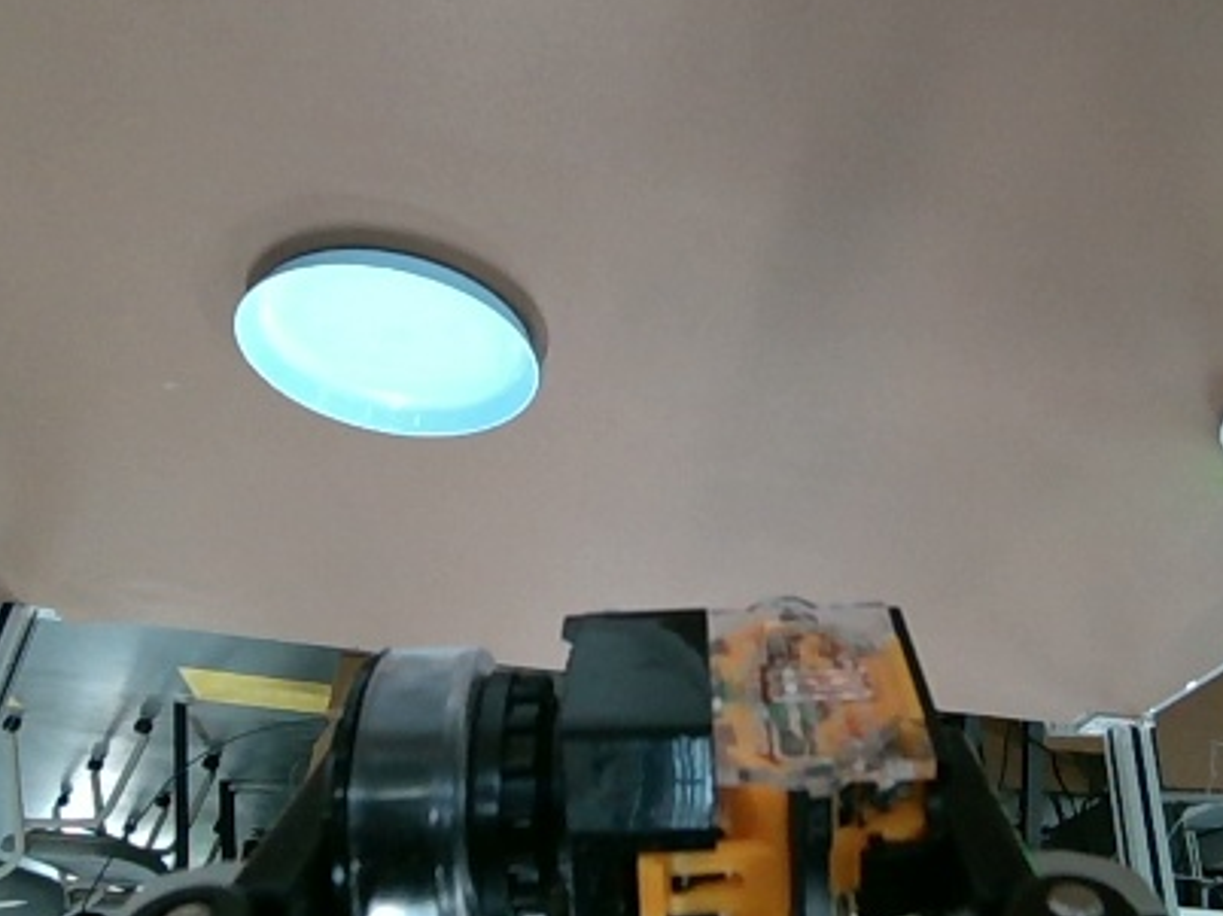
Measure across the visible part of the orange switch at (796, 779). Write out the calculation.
Real size ~ 2.4 cm
Endpoints: (716, 755), (926, 818)
Size in the image = sqrt((926 - 716)**2 + (818 - 755)**2) = 219 px
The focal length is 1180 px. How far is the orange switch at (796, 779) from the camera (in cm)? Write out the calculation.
Distance = focal length * real size / size in the image = 1180 * 2.4 / 219 = 12.9 cm
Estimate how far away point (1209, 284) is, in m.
0.660
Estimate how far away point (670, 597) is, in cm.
105.1
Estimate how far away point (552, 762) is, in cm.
12.9
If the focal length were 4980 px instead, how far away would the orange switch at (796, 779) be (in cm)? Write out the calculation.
Distance = focal length * real size / size in the image = 4980 * 2.4 / 219 = 54.6 cm
